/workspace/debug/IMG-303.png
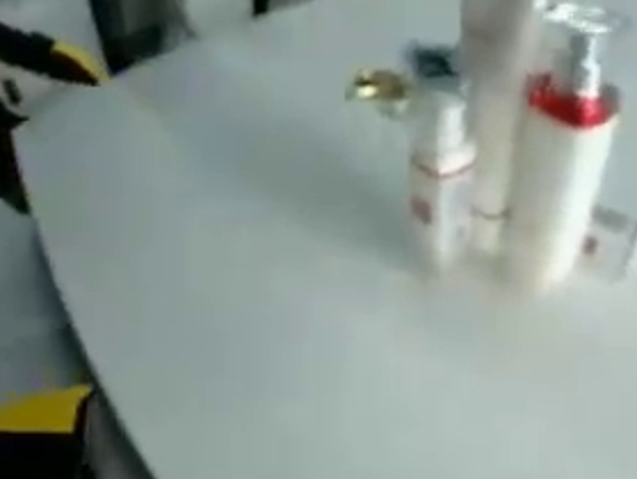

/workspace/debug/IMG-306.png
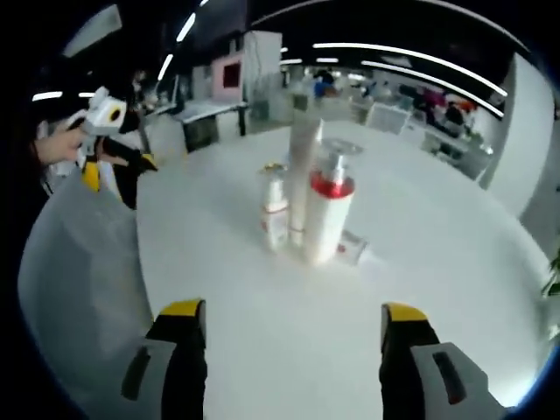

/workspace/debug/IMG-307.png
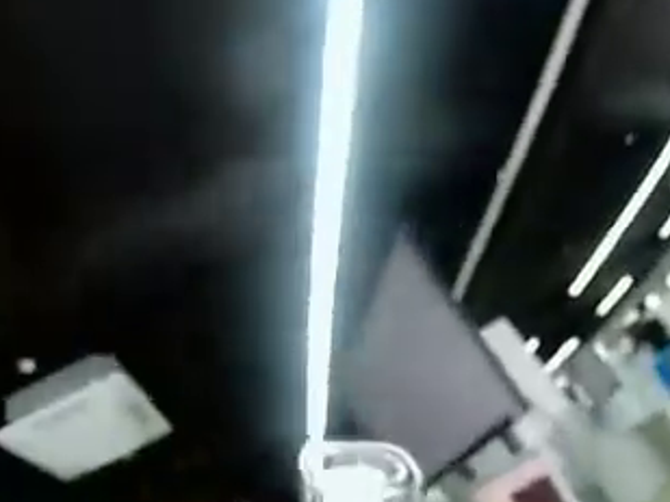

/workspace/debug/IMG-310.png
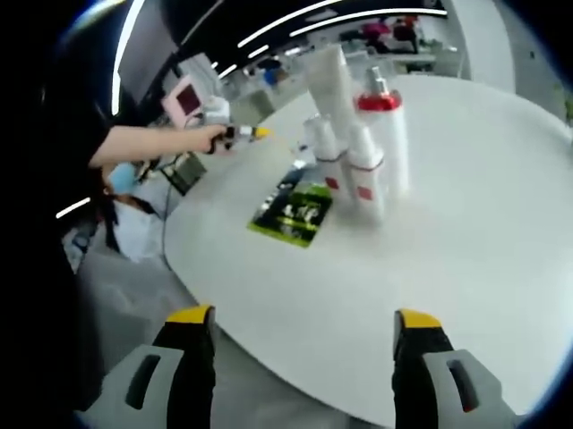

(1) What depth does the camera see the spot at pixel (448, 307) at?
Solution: It's roughly 116 mm from the lens.
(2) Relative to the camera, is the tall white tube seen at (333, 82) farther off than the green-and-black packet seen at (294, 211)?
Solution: no
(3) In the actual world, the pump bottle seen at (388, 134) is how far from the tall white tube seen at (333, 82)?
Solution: The distance is about 71 mm.
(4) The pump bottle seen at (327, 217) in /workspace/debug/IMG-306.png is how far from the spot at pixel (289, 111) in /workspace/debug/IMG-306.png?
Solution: Looks like 3738 mm.
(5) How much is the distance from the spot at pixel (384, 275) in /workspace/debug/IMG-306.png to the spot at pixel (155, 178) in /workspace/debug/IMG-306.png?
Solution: Around 628 mm, point to point.
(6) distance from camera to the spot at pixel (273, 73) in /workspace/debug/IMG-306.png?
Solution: Roughly 3004 mm.
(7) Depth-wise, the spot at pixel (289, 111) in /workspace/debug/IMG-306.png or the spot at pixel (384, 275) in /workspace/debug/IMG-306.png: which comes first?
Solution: The spot at pixel (384, 275) in /workspace/debug/IMG-306.png sits closer.
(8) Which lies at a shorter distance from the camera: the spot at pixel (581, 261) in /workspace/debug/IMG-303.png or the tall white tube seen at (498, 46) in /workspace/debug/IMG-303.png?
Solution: Looks like the tall white tube seen at (498, 46) in /workspace/debug/IMG-303.png.
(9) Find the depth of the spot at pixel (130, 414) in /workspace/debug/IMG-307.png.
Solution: Close to 2577 mm.
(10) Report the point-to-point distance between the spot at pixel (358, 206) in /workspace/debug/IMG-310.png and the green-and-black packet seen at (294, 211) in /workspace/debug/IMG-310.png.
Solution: Straight line: 100 mm.
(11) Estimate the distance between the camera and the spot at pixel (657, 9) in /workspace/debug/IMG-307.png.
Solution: Maybe 2555 mm.
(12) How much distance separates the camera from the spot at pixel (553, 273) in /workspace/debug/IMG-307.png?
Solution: About 4734 mm from the camera.
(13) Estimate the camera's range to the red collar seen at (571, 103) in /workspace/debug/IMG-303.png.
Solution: About 189 mm.
